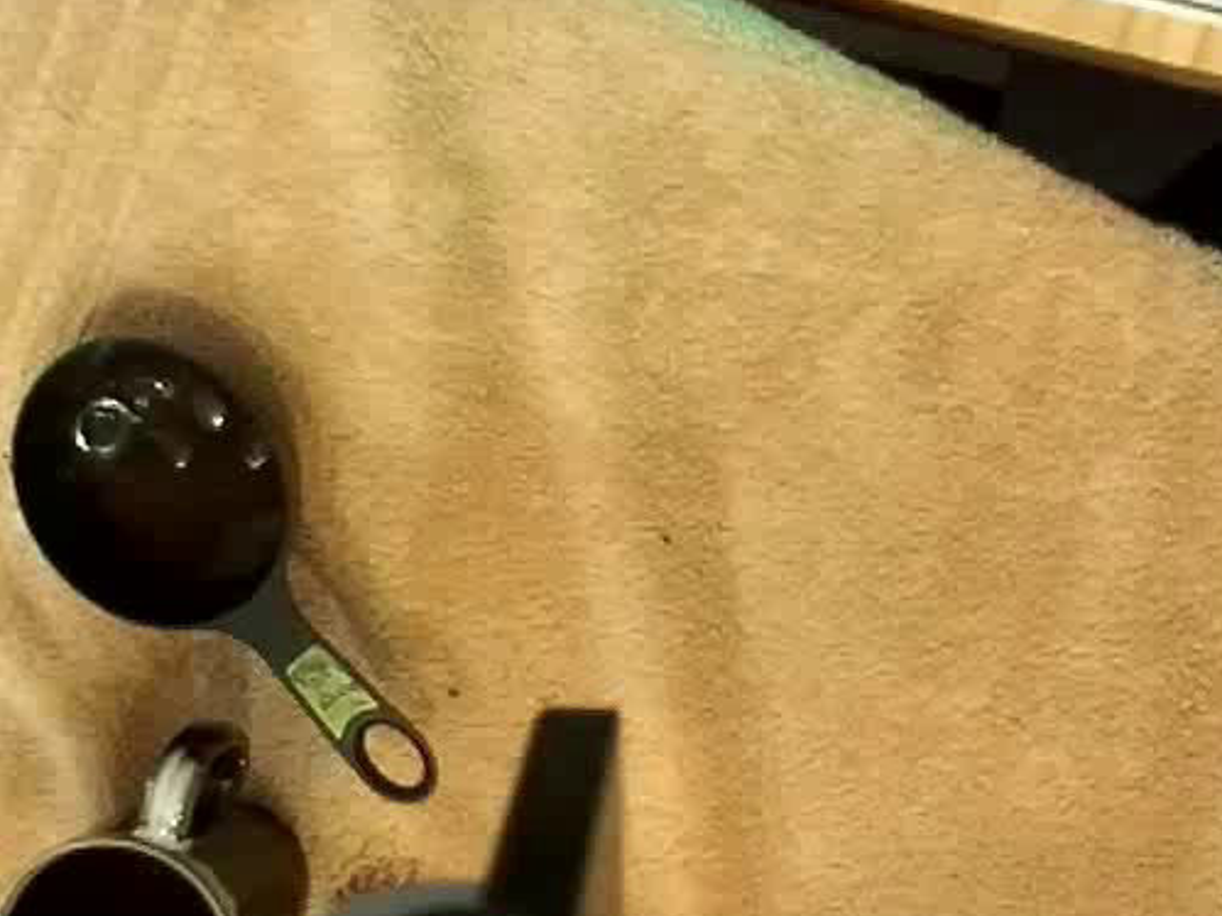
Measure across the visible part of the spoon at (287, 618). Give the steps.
Actual size: about 16.9 cm
Edges: (37, 382), (431, 753)
Size in pixels = sqrt((431 - 37)^2 + (753 - 382)^2) = 541 px
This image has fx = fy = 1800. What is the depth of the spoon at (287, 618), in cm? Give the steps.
Depth = focal length * actual size / size in pixels = 1800 * 16.9 / 541 = 56.2 cm
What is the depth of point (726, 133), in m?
0.56
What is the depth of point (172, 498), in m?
0.58
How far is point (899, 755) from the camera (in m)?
0.58
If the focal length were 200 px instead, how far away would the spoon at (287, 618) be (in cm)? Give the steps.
Depth = focal length * actual size / size in pixels = 200 * 16.9 / 541 = 6.2 cm
